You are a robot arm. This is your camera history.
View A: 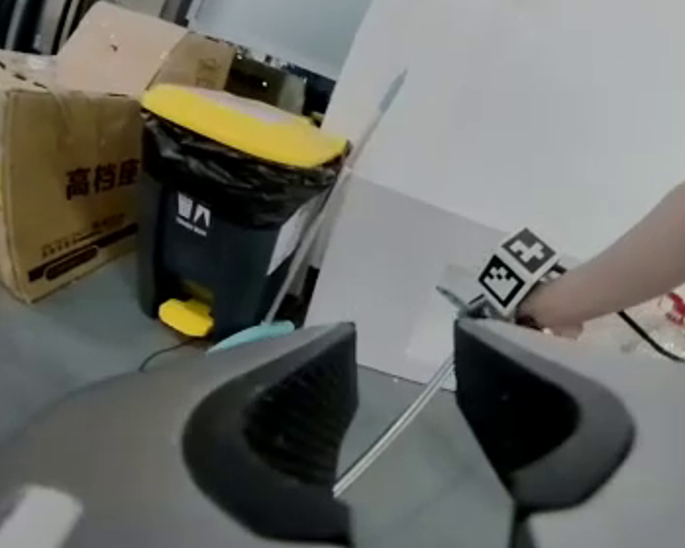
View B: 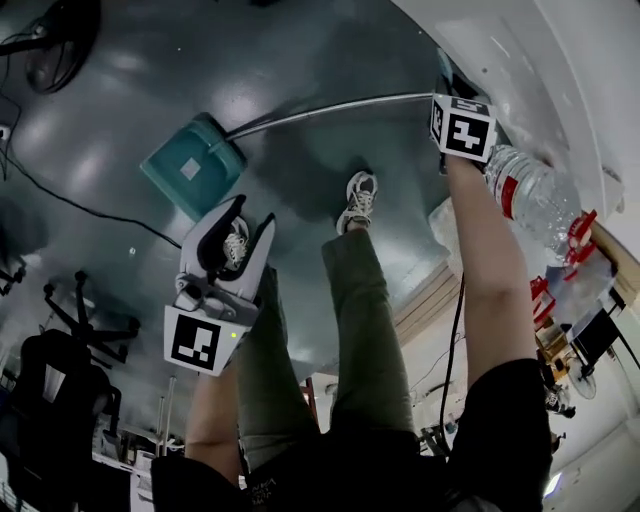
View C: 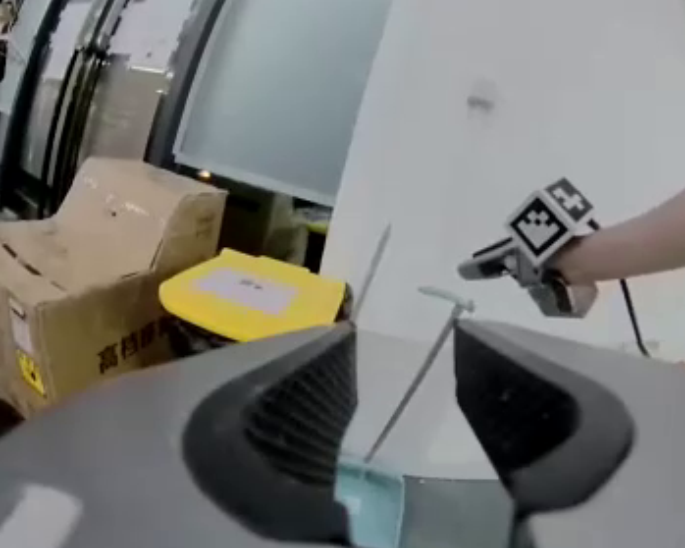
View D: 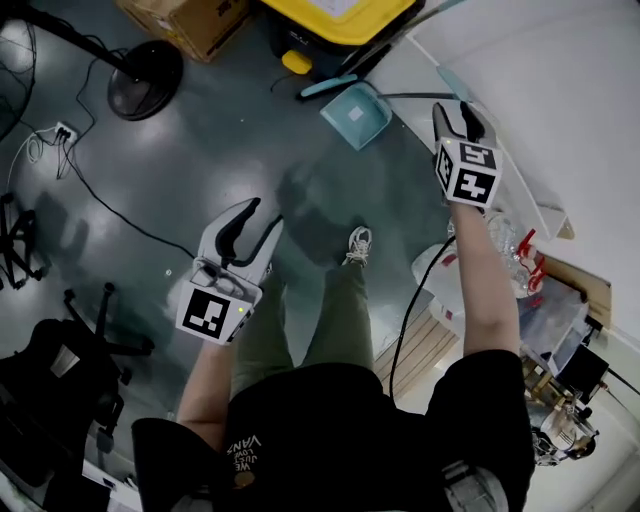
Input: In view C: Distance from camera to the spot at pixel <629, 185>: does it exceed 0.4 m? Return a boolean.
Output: True
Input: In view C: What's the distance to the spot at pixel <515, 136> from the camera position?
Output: The camera is 0.743 m from the spot at pixel <515, 136>.
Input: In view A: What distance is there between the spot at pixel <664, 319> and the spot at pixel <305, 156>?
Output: roughly 0.932 m
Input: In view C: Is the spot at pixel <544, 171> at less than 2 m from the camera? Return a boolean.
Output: True
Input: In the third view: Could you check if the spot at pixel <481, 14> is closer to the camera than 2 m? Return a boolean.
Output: True
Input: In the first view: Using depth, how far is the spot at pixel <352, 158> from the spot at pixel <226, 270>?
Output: 0.359 m
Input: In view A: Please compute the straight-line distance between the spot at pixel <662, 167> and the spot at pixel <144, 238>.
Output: About 1.523 m, straight-line.
